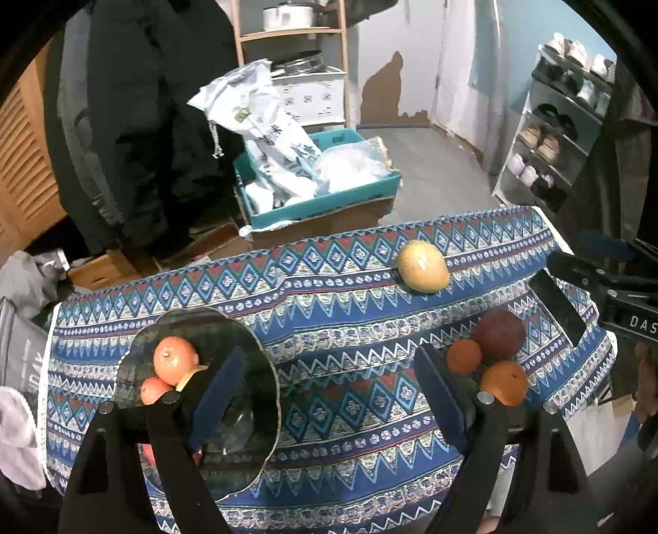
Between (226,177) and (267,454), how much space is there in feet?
1.863

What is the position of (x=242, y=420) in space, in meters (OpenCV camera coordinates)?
(-0.100, 0.170, 0.253)

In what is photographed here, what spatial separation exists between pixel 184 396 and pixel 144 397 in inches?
10.37

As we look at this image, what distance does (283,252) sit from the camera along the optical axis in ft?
1.176

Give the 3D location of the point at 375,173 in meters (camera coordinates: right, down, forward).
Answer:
(0.109, -0.235, 0.536)

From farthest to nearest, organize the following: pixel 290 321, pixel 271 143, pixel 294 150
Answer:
pixel 294 150, pixel 271 143, pixel 290 321

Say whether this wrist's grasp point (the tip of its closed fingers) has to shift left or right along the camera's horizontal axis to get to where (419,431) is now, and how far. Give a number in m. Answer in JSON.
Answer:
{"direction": "right", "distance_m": 0.106}

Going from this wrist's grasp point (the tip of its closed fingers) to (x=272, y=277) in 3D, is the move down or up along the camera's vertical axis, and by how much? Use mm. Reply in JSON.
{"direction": "up", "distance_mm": 35}

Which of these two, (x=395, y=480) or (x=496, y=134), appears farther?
(x=496, y=134)

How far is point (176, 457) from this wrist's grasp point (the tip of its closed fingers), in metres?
0.095

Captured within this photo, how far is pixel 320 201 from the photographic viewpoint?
0.492 m

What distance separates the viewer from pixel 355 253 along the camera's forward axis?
1.213 ft

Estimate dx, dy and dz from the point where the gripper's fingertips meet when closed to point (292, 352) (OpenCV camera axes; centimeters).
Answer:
(-4.1, 5.5, 15.7)

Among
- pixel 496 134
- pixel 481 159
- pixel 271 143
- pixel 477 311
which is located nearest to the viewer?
pixel 477 311

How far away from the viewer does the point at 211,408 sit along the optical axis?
0.074 m

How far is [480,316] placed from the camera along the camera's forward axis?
12.94 inches

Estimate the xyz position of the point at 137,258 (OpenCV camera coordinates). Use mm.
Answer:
(-653, -62, 688)

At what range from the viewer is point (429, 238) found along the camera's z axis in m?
0.385

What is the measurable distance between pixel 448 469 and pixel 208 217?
877 mm

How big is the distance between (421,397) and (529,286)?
0.954 ft

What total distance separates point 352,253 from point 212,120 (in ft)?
1.162

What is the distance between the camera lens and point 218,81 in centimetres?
33.4

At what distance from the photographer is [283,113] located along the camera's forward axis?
1.694ft

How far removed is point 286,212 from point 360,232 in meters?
0.173

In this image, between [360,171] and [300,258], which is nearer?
[300,258]

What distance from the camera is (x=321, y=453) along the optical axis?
0.694ft

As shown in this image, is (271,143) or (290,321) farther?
(271,143)
